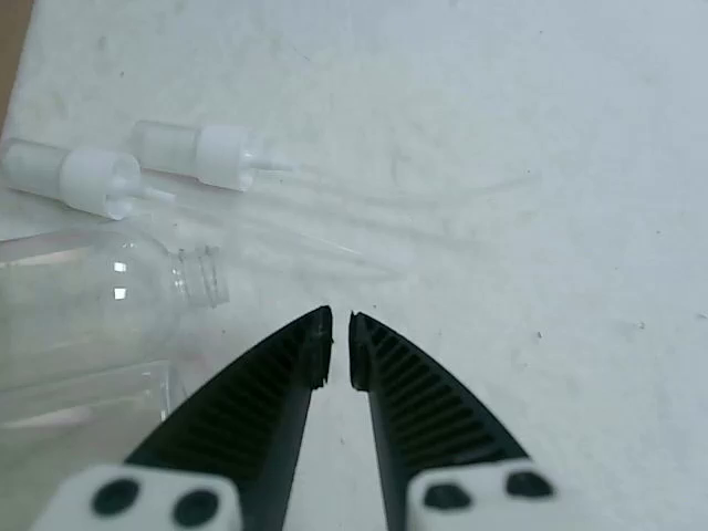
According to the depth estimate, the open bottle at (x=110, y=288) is 174 millimeters from the camera.
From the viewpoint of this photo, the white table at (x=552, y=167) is 224 millimeters away.
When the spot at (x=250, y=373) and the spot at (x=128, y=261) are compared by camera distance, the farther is the spot at (x=128, y=261).
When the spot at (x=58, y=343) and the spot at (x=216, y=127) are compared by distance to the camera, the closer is the spot at (x=58, y=343).
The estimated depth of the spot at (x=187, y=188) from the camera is 198 millimeters.
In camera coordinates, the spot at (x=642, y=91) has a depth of 247 millimeters.
